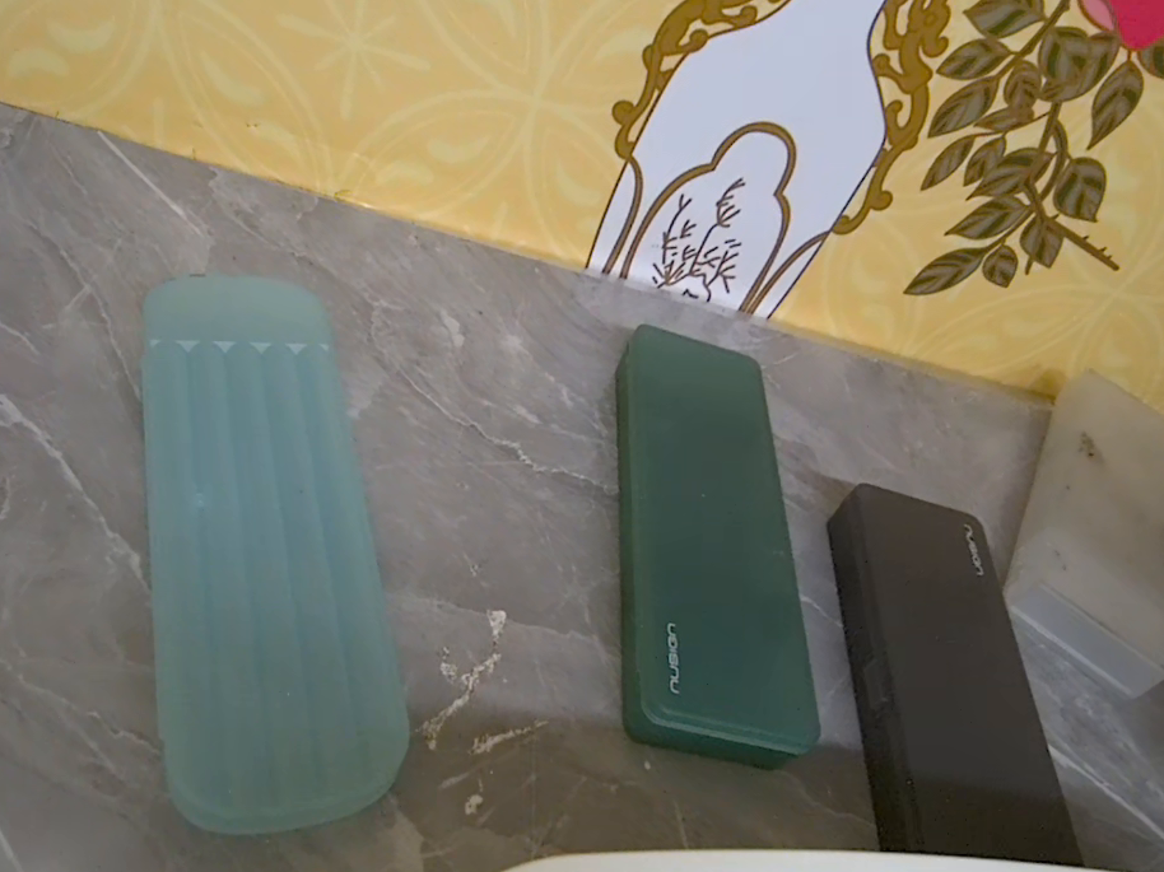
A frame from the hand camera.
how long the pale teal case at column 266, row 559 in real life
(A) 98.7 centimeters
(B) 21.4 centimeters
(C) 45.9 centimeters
(B)
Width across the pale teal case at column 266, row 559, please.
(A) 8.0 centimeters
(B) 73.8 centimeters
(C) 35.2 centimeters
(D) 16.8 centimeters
(A)
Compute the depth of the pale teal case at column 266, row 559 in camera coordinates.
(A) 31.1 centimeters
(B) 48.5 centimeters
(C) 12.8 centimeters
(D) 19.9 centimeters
(A)
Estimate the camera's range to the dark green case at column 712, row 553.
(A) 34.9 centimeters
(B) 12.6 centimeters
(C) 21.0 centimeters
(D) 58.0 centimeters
(A)
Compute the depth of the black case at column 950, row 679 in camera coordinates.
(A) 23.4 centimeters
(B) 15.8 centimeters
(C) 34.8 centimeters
(C)
